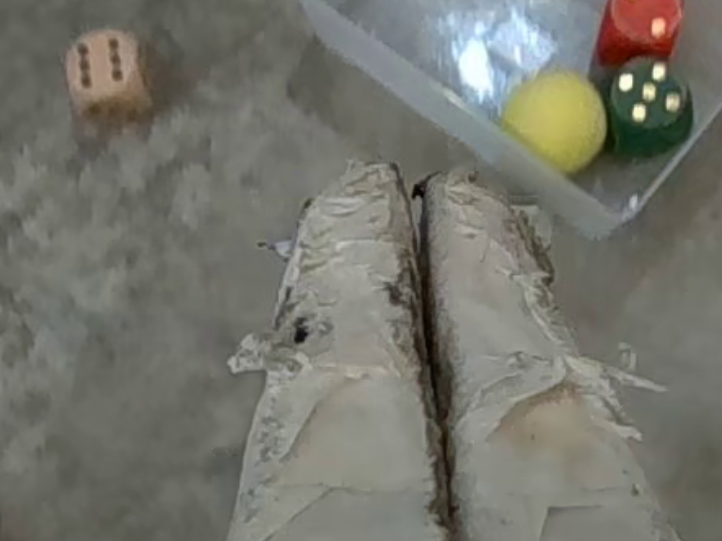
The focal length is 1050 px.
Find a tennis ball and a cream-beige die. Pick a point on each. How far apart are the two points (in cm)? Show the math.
Tennis ball: pixel (554, 121), depth: about 63.5 cm
Cream-beige die: pixel (108, 72), depth: about 68.3 cm
Difference across the image: about 28.3 cm
Depth difference = 68.3 - 63.5 = 4.8 cm
Straight-line distance = sqrt(difference across the image^2 + depth difference^2) = sqrt(28.3^2 + 4.8^2) = 28.7 cm
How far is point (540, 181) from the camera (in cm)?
64.0
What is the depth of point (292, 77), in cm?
72.2
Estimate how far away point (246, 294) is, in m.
0.683
